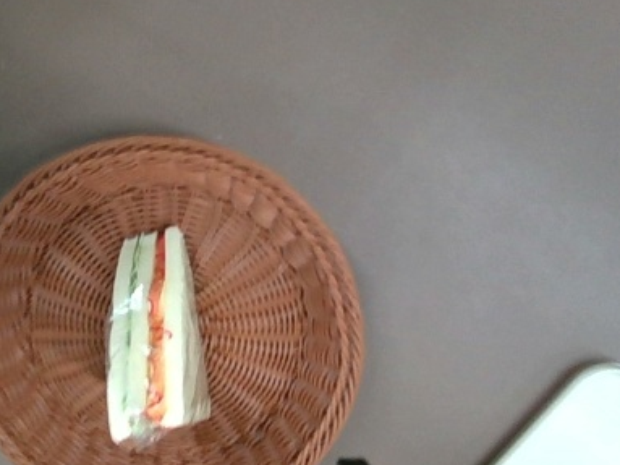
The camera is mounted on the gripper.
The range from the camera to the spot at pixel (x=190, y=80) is 46 cm.
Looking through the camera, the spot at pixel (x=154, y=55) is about 46 cm away.
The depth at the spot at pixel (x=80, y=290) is 47 cm.
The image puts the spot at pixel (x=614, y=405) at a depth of 52 cm.
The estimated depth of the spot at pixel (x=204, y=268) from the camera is 47 cm.
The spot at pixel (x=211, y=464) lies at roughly 48 cm from the camera.
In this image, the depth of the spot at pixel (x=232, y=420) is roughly 49 cm.
